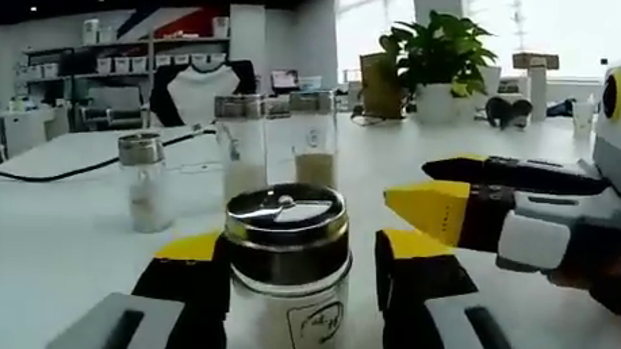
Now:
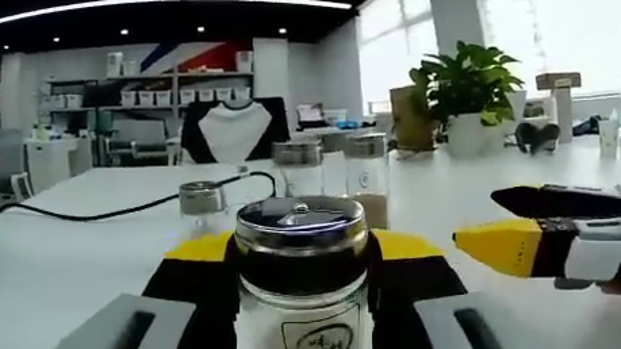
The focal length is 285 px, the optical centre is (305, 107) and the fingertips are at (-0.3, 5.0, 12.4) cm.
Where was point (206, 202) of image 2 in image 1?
[143, 152]
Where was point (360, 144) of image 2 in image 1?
[306, 99]
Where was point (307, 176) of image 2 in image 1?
[251, 131]
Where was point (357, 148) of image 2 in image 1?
[304, 103]
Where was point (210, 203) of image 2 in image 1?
[147, 153]
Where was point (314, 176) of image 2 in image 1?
[257, 131]
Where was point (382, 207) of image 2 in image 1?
[329, 167]
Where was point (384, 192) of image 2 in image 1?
[332, 152]
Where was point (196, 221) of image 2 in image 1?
[138, 174]
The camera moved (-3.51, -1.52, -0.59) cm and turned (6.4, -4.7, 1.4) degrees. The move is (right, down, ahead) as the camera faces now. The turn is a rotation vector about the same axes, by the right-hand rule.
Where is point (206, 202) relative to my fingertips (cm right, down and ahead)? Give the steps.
Match in image 1: (143, 152)
Lens distortion: too large to triangulate
Depth ~ 23.0 cm
Right of the camera ~ -8.7 cm
Down from the camera ~ 8.3 cm
Offset = (right, down, depth) - fingertips = (-8.7, 8.3, 23.0) - (-0.3, 5.0, 12.4) = (-8.4, 3.3, 10.6) cm
Between the fingers? no
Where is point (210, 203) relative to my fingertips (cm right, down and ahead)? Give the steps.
Match in image 1: (147, 153)
Lens distortion: too large to triangulate
Depth ~ 23.2 cm
Right of the camera ~ -8.4 cm
Down from the camera ~ 8.4 cm
Offset = (right, down, depth) - fingertips = (-8.4, 8.4, 23.2) - (-0.3, 5.0, 12.4) = (-8.1, 3.4, 10.8) cm
Between the fingers? no
